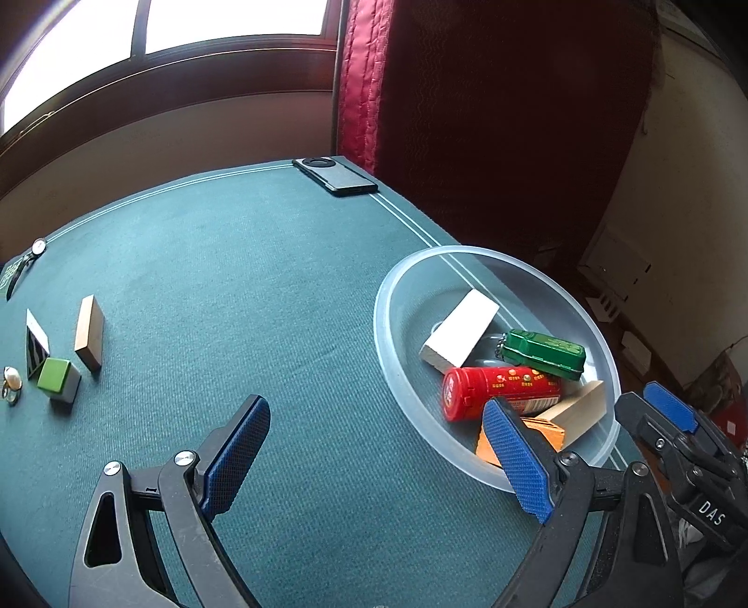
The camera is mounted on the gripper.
the wooden block seen at (448, 347) real width (mm)	30
the wooden block seen at (448, 347) distance from viewpoint (mm)	198
